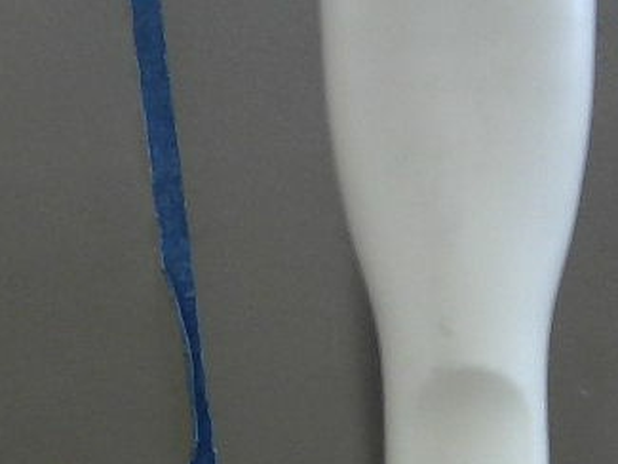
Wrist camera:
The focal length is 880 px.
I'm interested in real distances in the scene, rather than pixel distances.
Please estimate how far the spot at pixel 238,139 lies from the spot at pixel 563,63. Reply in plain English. Best guess: 151 millimetres.
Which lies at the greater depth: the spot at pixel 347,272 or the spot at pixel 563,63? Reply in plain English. The spot at pixel 347,272 is the more distant one.
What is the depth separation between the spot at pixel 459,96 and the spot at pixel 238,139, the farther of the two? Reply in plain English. The spot at pixel 238,139 sits 141 millimetres further back.
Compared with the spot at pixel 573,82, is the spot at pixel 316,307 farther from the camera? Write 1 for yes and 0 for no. 1
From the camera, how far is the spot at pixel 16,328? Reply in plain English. Somewhere near 295 millimetres.
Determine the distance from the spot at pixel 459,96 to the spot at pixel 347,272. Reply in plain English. approx 143 millimetres
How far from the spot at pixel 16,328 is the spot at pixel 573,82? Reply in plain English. roughly 213 millimetres
